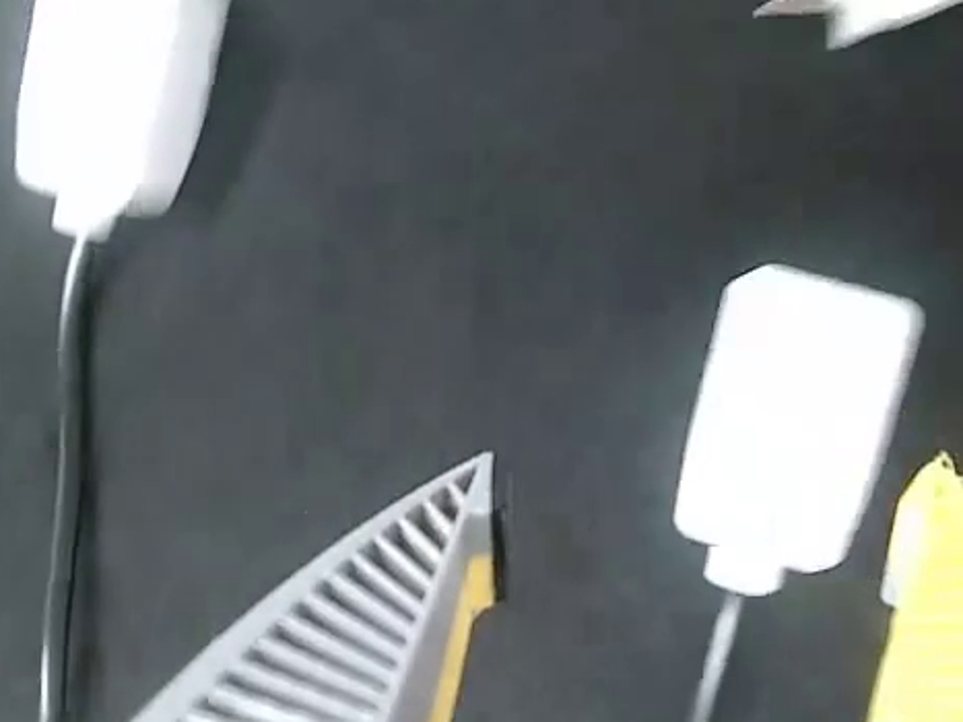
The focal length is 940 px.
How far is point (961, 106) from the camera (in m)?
0.18
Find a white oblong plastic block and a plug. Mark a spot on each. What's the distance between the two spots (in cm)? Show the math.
White oblong plastic block: pixel (811, 353), depth: about 17.3 cm
Plug: pixel (128, 17), depth: about 19.0 cm
Gap across the image: about 14.9 cm
Depth gap = 19.0 - 17.3 = 1.7 cm
Total distance = sqrt(gap across the image^2 + depth gap^2) = sqrt(14.9^2 + 1.7^2) = 15.0 cm
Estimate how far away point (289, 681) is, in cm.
8.8
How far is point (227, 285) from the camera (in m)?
0.21
